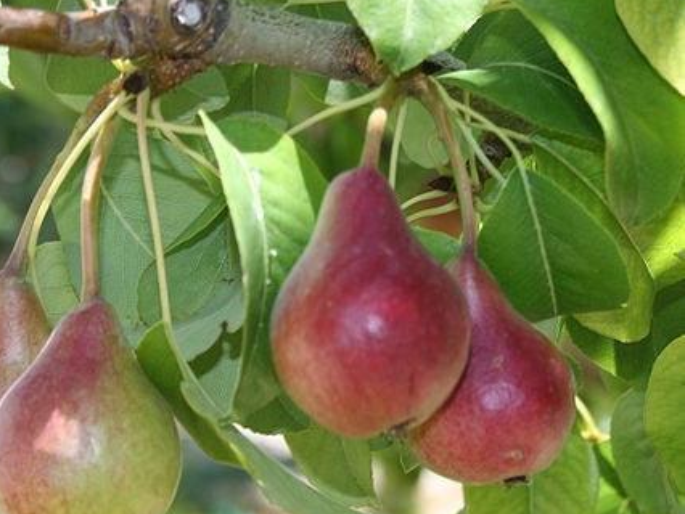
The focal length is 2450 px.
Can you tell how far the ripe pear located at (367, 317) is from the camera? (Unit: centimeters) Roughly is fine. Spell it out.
seventy centimetres
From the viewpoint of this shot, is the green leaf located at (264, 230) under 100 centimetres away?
yes
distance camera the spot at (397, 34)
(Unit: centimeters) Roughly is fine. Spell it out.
seventy-three centimetres
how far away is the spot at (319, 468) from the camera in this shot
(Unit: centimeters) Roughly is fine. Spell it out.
eighty-six centimetres
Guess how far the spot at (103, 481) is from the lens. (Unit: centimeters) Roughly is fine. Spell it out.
seventy-five centimetres
